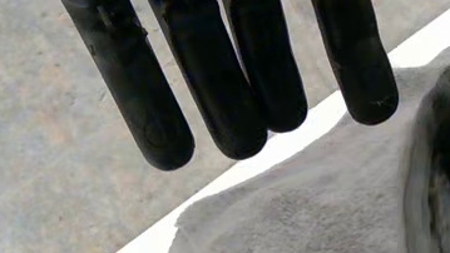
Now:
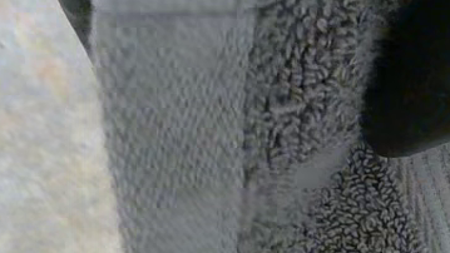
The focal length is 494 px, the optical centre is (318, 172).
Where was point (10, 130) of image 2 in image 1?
out of view
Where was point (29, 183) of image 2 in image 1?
out of view
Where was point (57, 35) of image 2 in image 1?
out of view
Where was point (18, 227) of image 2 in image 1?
out of view
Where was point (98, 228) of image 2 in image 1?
out of view
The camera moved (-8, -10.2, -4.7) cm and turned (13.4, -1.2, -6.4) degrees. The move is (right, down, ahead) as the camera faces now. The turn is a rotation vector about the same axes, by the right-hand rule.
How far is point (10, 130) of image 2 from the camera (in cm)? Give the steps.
Same point in image 1: out of view, so can't triangulate
Depth by eye: about 54.1 cm
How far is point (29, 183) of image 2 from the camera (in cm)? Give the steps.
Same point in image 1: out of view, so can't triangulate
Depth by eye: about 54.4 cm
